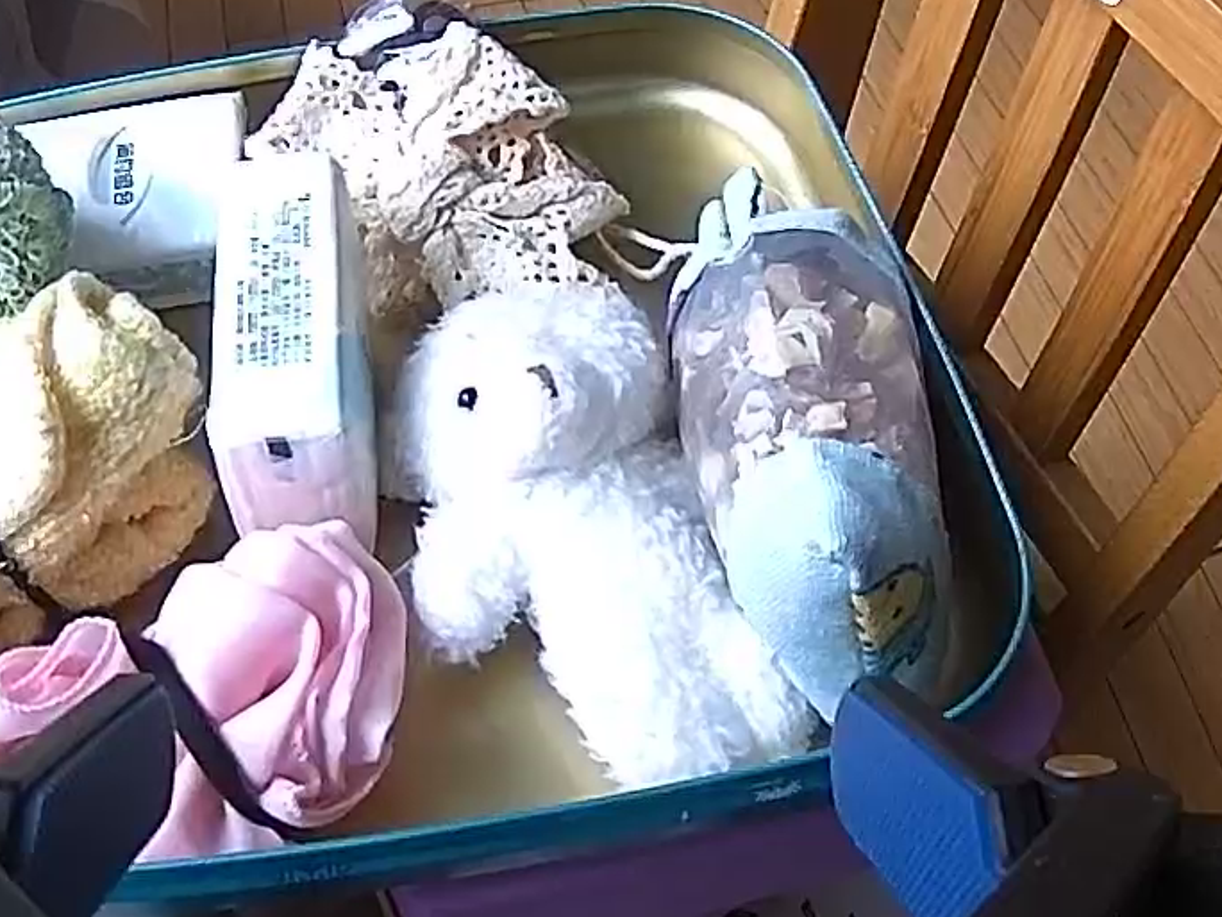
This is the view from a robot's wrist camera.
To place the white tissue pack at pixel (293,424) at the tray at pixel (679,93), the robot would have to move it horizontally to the right in the image.
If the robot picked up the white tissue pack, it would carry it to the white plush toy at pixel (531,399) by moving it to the right in the frame.
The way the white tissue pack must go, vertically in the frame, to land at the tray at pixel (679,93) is up.
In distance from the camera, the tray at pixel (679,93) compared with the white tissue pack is farther.
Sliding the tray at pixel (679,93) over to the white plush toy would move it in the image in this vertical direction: down.
